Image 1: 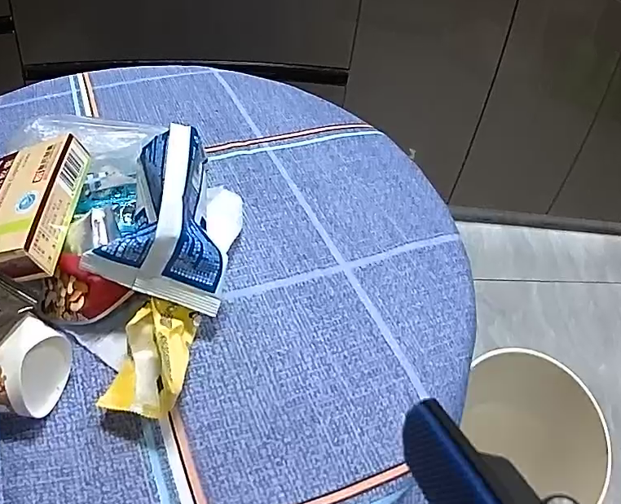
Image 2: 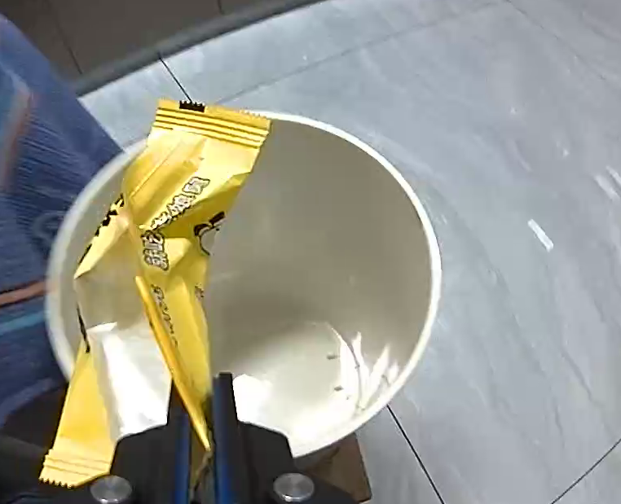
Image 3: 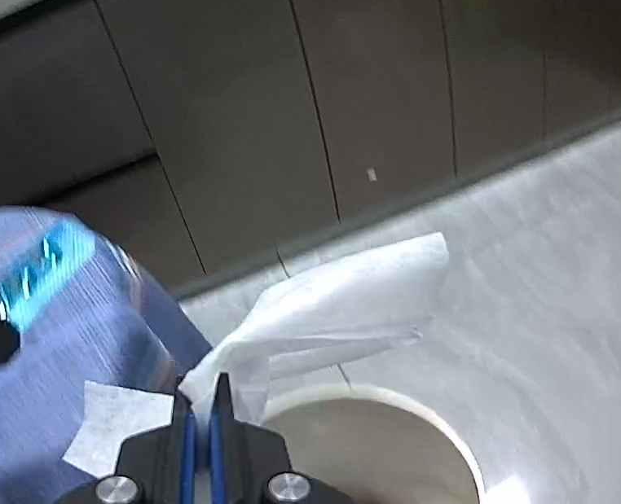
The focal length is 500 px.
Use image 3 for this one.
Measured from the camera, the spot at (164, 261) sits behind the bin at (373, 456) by 26.8 inches.
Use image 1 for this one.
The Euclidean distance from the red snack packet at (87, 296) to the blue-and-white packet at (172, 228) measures 2.7 inches.
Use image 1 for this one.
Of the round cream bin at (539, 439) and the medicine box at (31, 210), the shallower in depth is the medicine box.
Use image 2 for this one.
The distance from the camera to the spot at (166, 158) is 5.6 inches.
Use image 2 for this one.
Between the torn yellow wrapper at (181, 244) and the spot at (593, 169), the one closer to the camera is the torn yellow wrapper at (181, 244).
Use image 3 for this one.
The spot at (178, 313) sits 16.8 inches from the camera.
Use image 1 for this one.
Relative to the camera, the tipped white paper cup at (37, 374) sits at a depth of 9.4 inches.
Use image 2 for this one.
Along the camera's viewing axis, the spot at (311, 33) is 41.1 inches out.
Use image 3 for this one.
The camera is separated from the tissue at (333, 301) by 5.2 inches.
